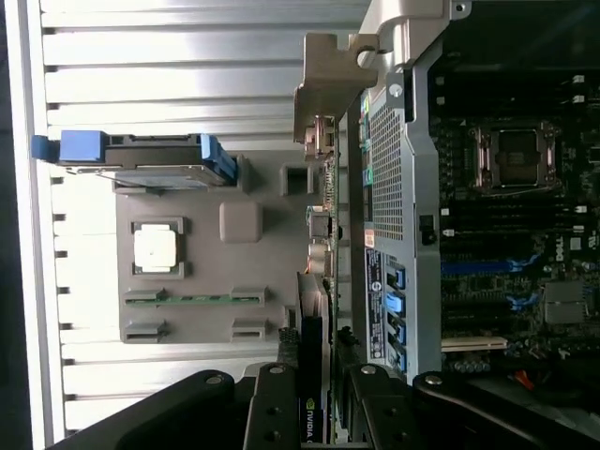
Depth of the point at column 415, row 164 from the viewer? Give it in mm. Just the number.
239
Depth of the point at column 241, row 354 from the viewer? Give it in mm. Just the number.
407
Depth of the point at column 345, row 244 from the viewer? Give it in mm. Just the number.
407
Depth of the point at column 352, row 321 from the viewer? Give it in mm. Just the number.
400
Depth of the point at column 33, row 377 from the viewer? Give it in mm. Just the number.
402
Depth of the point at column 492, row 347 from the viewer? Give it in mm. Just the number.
385
